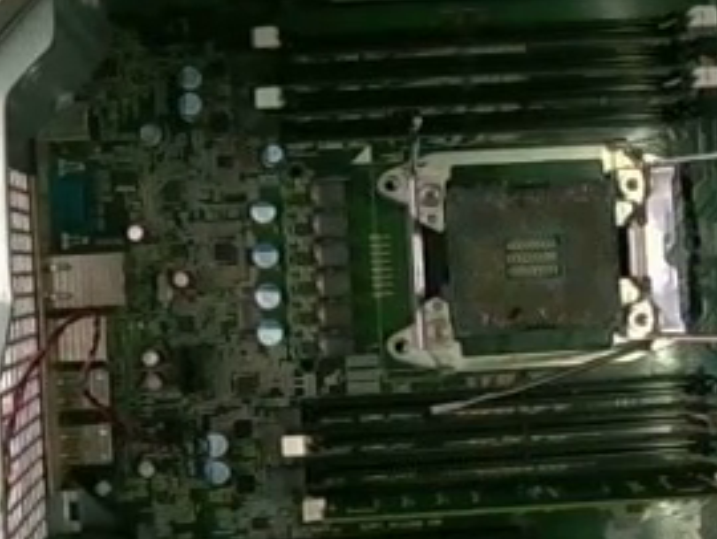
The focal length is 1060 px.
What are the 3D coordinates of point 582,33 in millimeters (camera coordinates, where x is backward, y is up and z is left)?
(-369, 82, -77)

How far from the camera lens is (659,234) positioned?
14.37 inches

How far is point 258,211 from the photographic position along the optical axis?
1.157 ft

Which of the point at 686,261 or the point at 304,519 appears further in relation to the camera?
the point at 686,261

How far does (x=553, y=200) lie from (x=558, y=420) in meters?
0.076

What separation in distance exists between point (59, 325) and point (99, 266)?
22mm

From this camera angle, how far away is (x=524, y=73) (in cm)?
36.8

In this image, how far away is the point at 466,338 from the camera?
1.203 ft

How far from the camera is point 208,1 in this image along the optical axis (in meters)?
0.344

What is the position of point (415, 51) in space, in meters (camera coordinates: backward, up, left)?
(-0.364, 0.075, -0.019)

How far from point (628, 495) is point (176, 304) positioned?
0.165 m

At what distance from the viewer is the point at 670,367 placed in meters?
0.373

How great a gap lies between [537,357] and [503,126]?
0.264ft

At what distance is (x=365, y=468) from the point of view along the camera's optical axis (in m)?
0.360

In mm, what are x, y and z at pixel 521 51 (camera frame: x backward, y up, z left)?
(-367, 75, -56)

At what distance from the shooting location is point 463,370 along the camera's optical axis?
36.7 centimetres

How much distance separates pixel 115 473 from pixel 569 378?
0.158 metres

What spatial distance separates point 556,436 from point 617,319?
0.045 metres

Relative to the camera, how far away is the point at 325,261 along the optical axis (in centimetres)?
35.5
